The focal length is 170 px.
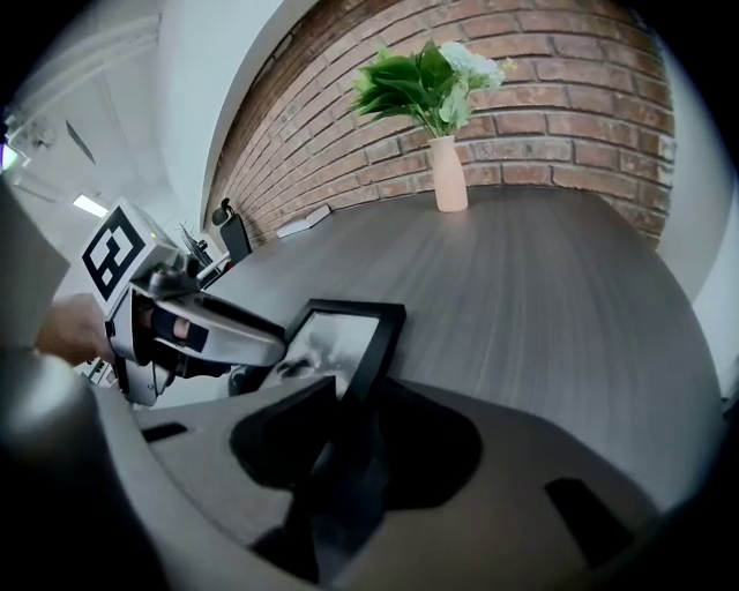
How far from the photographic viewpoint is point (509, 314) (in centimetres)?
11.2

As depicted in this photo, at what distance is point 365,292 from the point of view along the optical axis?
20.0cm

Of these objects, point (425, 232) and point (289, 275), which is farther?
point (289, 275)

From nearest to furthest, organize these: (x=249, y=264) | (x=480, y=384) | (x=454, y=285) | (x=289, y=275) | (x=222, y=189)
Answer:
(x=480, y=384) < (x=454, y=285) < (x=289, y=275) < (x=249, y=264) < (x=222, y=189)

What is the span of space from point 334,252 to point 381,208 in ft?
0.786

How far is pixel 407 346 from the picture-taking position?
0.130 meters

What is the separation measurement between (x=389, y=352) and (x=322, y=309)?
3.60 inches

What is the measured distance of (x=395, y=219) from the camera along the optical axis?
35.1 centimetres

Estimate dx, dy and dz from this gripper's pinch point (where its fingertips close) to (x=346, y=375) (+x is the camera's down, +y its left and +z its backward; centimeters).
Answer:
(0.6, 0.3, -1.7)

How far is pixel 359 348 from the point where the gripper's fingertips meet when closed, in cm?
3.2

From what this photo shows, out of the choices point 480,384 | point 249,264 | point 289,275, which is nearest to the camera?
point 480,384

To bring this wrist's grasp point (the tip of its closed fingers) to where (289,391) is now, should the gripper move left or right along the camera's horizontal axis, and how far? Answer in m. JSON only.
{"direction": "left", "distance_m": 0.029}

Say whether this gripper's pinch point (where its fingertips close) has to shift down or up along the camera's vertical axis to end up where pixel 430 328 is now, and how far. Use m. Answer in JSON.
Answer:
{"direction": "up", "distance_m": 0.027}

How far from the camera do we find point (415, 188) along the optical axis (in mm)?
458

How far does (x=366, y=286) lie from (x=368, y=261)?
0.061 meters

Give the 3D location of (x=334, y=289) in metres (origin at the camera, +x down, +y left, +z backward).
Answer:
(-0.010, 0.035, -0.232)

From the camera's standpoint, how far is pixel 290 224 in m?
0.666

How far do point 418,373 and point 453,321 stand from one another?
5.1 centimetres

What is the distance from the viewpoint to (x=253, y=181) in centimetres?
89.2

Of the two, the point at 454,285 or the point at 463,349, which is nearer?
the point at 463,349

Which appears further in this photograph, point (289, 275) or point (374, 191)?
point (374, 191)

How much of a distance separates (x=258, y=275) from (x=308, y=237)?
192 mm

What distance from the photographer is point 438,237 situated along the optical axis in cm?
23.4

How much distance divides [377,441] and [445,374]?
6.3 centimetres

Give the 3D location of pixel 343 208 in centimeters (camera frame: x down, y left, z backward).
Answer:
(-36.8, 6.9, -67.7)

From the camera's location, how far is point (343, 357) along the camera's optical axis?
0.439 feet

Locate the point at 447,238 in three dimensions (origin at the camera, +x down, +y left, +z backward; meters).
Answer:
(-0.082, -0.123, -0.223)
